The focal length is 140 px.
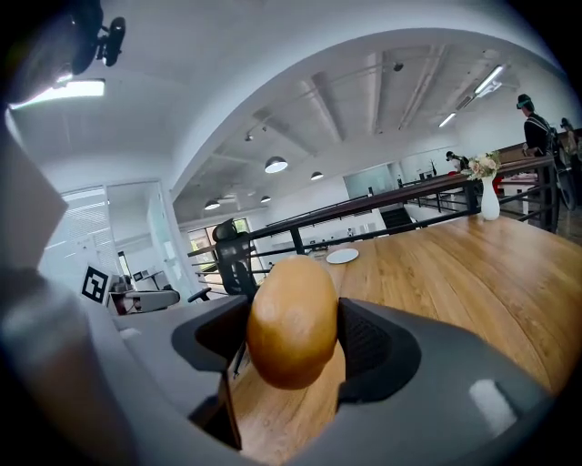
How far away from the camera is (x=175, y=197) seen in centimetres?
217.8

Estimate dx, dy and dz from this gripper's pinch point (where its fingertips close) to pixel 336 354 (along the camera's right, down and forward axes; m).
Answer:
(0.089, 0.180, 0.090)

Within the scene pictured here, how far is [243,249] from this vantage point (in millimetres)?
1056

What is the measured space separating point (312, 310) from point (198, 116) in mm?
2348

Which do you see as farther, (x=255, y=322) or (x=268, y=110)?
(x=268, y=110)

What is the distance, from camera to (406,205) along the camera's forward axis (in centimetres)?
454.4

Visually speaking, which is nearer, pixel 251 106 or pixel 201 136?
pixel 251 106

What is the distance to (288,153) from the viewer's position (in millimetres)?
5057

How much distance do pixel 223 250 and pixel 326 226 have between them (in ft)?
18.28

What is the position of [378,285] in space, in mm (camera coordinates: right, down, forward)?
(248, 161, 343)

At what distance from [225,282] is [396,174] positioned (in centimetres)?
690.1

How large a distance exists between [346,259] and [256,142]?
4.41 metres

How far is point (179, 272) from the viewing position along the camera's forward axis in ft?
6.36

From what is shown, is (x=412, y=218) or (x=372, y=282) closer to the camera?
(x=372, y=282)

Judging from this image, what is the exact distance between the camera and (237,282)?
109.4cm

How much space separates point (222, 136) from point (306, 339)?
182.4cm

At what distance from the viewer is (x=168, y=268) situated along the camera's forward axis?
225.6 cm

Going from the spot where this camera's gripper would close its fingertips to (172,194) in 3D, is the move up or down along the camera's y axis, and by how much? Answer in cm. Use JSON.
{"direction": "up", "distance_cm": 71.4}

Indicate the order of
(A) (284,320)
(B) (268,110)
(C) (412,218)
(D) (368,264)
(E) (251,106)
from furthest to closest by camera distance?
(C) (412,218)
(B) (268,110)
(E) (251,106)
(D) (368,264)
(A) (284,320)

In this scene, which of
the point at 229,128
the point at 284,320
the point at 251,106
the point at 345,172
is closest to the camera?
the point at 284,320

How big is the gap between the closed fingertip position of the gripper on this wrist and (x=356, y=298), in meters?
0.32

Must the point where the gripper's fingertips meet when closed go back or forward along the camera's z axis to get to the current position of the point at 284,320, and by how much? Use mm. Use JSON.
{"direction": "back", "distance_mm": 34}

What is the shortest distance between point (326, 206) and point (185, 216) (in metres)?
5.92

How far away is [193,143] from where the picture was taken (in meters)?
1.40

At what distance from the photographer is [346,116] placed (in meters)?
3.52

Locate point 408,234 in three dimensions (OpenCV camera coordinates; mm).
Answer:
(594, 24, 581)

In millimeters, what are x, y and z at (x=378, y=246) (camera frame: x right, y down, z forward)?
(412, 79, 592)
